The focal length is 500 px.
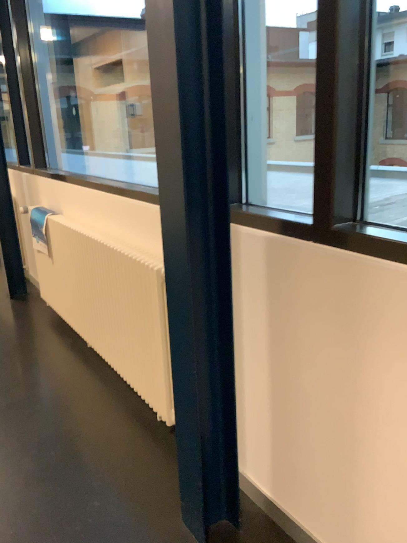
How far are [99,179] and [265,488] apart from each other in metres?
1.90

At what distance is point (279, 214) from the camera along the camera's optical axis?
5.36 feet

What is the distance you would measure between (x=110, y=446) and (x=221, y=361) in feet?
2.99

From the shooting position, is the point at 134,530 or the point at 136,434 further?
the point at 136,434

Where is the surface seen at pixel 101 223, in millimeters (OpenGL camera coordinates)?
(-571, 269, -2793)

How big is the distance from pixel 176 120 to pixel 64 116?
3.31 meters

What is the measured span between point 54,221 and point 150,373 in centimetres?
156

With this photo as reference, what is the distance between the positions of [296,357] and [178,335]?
37 centimetres

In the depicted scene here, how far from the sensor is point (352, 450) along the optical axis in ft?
4.71

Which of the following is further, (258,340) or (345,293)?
(258,340)

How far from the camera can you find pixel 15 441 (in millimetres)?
2319

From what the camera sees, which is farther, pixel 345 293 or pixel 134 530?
pixel 134 530

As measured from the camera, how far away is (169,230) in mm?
1439

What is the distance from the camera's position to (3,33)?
12.4 feet

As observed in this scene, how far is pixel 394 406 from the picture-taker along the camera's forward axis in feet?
4.14

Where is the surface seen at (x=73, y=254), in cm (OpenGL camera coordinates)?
(-81, 11, -311)

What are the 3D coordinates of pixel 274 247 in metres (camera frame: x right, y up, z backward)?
(0.22, 0.08, -1.56)

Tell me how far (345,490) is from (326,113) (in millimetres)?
1084

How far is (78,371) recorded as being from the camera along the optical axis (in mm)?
2965

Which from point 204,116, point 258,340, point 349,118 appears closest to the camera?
point 349,118

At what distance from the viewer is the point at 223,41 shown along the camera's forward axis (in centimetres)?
143

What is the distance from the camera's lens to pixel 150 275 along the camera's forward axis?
2129 mm

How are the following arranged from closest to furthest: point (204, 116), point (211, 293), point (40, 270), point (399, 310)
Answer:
point (399, 310), point (204, 116), point (211, 293), point (40, 270)
